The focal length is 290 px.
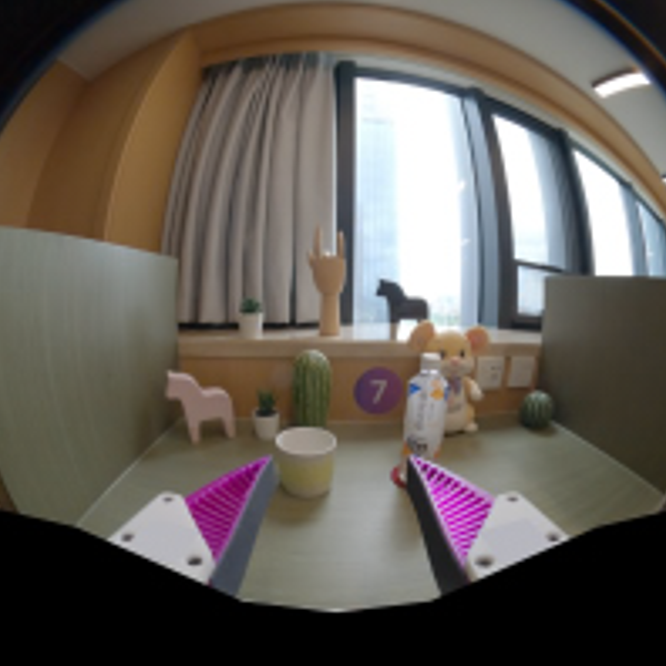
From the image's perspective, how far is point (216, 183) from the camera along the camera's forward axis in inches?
33.74

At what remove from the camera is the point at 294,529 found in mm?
329

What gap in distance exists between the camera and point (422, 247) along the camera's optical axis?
1296 millimetres

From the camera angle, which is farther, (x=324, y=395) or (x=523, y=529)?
(x=324, y=395)

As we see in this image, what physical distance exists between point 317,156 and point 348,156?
0.655 ft

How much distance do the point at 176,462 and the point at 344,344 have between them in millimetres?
447

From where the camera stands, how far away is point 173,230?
3.170 feet

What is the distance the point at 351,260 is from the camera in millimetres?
1166

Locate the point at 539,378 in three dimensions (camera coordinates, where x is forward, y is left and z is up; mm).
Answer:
(693, -601, -125)

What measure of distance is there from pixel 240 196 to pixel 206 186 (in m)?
0.148

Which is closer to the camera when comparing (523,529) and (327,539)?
(523,529)

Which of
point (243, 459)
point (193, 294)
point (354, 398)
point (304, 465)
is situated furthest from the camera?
point (193, 294)

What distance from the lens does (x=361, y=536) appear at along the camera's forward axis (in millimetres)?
315

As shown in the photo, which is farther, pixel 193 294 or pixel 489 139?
pixel 489 139

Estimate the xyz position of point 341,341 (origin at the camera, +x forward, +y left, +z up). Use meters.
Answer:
(0.679, -0.019, -0.019)

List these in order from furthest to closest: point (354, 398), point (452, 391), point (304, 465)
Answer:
point (354, 398)
point (452, 391)
point (304, 465)

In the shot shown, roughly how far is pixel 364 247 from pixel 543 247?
3.399 feet

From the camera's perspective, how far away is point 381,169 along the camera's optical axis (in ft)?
4.019

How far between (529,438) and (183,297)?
106.4cm

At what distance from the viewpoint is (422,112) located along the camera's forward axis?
1217 mm

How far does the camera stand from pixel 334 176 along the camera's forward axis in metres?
0.994

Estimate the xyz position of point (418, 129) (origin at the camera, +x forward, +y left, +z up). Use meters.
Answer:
(1.227, -0.445, 1.082)

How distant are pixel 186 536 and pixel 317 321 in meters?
0.918
